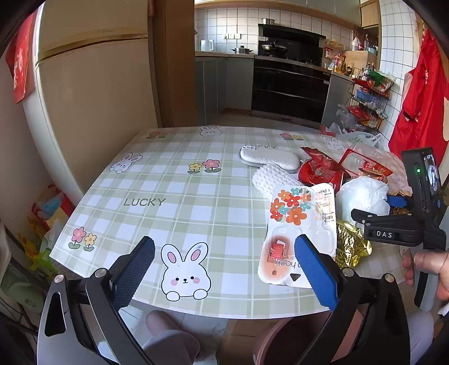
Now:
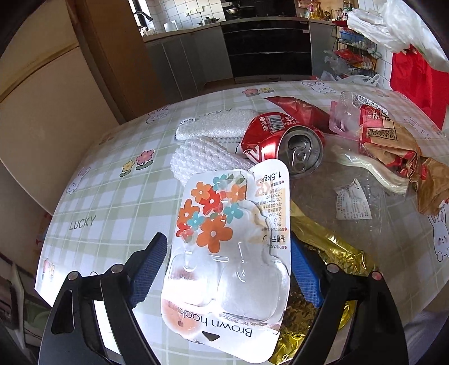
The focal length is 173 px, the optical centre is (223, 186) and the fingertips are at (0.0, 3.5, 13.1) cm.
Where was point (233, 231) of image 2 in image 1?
[307, 215]
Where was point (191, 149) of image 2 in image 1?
[272, 170]
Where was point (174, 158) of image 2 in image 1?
[259, 173]
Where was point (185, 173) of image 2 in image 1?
[268, 183]
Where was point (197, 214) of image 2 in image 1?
[284, 206]
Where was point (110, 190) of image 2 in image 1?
[179, 181]
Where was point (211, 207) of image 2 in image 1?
[292, 203]
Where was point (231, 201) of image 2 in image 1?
[303, 201]
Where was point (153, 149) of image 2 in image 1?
[218, 160]
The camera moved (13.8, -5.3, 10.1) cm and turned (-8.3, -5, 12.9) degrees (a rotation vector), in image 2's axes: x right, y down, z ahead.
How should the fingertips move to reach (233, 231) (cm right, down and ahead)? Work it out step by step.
Match in image 1: (307, 215)
Lens distortion: too large to triangulate
Depth: about 12.2 cm
Right of the camera = (x - centre x) * depth / focal length = (233 - 223) * 12.2 / 173 = 0.7 cm
Down from the camera = (y - centre y) * depth / focal length = (231 - 186) * 12.2 / 173 = 3.2 cm
From the fingertips = (right, down, depth) - fingertips = (0.7, 3.2, 12.2) - (0.0, 3.5, 13.1) = (0.7, -0.3, -0.9) cm
Between the fingers? yes
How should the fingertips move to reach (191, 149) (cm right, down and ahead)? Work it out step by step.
Match in image 1: (272, 170)
Lens distortion: small
Without the rotation = (272, 170) rotated by (8.3, 5, -12.9) degrees = (282, 130)
Parallax in x = 282 - 191 = 91 px
Pixels from centre = 282 - 223 = 59 px
Depth = (focal length * move right - pixels from centre * move ahead) / parallax = (173 * 13.8 - 59 * 10.1) / 91 = (2387.4 - 595.9) / 91 = 1791.5 / 91 = 19.7 cm
Right of the camera = (x - centre x) * depth / focal length = (191 - 223) * 19.7 / 173 = -3.6 cm
Down from the camera = (y - centre y) * depth / focal length = (149 - 186) * 19.7 / 173 = -4.2 cm
From the fingertips = (right, down, depth) - fingertips = (-3.6, -4.2, 19.7) - (0.0, 3.5, 13.1) = (-3.6, -7.7, 6.6) cm
Between the fingers? no
